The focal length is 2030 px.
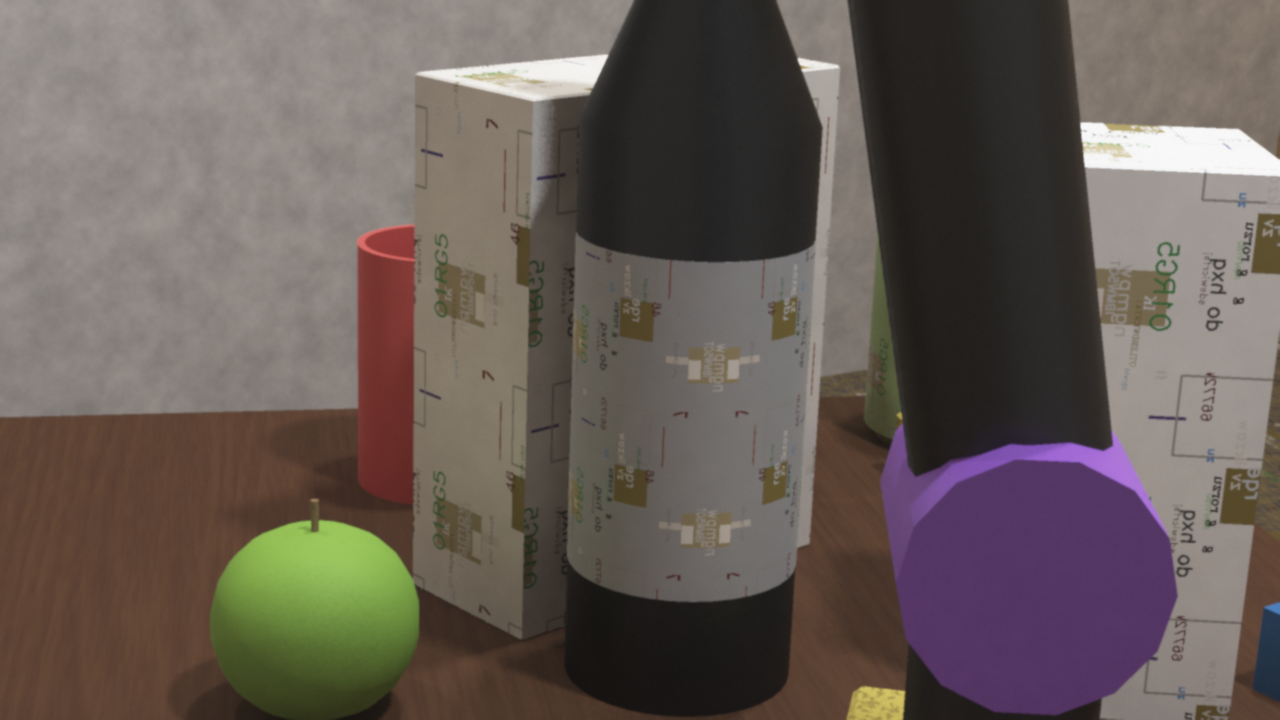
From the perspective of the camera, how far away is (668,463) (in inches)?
24.64

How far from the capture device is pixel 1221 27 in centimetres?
446.5

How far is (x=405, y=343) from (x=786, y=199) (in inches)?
9.46

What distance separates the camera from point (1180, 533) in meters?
0.638

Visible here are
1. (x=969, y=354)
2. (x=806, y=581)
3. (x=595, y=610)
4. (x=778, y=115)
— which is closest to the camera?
(x=969, y=354)

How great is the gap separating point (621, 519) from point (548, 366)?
0.068 meters

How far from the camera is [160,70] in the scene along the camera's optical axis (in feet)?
10.657

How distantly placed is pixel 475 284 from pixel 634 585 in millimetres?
119

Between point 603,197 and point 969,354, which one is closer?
point 969,354

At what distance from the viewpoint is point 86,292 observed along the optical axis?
3281 millimetres

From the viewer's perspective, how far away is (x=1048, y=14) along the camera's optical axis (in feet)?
1.227

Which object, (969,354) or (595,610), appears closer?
(969,354)

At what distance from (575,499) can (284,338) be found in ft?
9.492

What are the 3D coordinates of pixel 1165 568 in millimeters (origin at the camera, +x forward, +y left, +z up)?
(387, -100, -40)

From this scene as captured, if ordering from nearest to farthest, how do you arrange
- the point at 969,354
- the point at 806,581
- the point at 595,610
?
the point at 969,354, the point at 595,610, the point at 806,581

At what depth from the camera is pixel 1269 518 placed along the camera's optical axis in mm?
3433

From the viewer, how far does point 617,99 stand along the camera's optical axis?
0.609m

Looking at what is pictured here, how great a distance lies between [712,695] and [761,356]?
0.113 m

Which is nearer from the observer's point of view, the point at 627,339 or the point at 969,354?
the point at 969,354

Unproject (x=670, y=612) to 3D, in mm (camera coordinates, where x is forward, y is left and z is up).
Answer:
(640, -10, -80)

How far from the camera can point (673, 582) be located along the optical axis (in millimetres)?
636

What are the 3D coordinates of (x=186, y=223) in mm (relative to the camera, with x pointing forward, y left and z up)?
(3339, 747, 225)

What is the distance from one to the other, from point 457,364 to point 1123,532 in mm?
353
